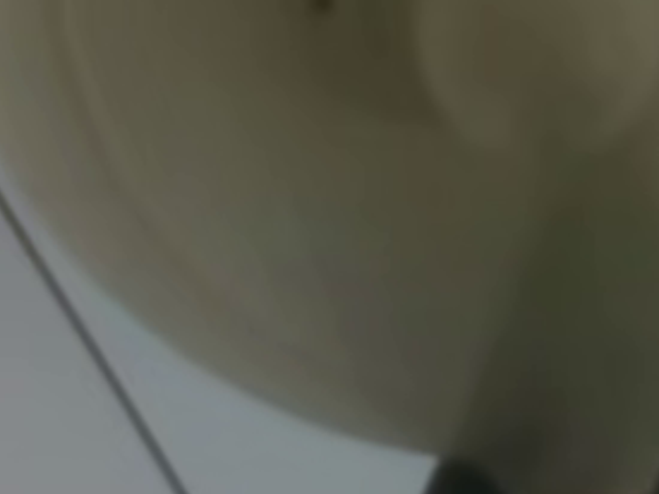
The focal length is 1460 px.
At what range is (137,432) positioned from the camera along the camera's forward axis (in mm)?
629

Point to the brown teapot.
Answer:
(523,3)

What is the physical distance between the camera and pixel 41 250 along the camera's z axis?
2.019ft

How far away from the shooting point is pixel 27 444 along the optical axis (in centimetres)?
63.0

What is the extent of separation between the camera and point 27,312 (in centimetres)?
62.3

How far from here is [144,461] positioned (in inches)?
24.71
